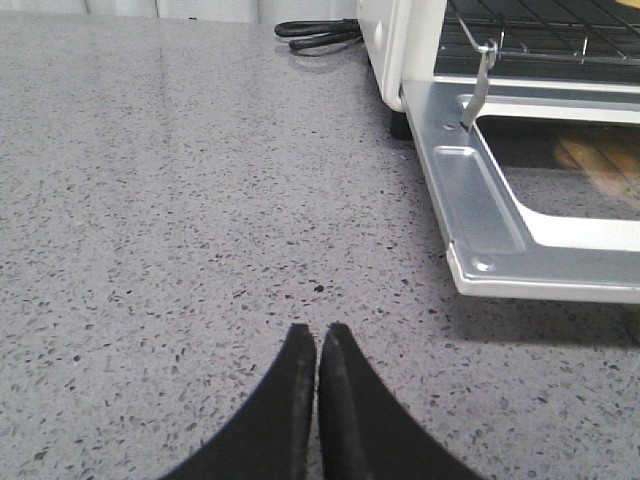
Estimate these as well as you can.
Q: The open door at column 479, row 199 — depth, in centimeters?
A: 18.4 centimeters
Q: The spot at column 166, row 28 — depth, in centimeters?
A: 51.0 centimeters
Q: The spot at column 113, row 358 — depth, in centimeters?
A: 16.5 centimeters
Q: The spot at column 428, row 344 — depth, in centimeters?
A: 17.3 centimeters
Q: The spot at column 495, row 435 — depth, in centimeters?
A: 14.6 centimeters
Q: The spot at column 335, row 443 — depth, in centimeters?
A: 7.4 centimeters
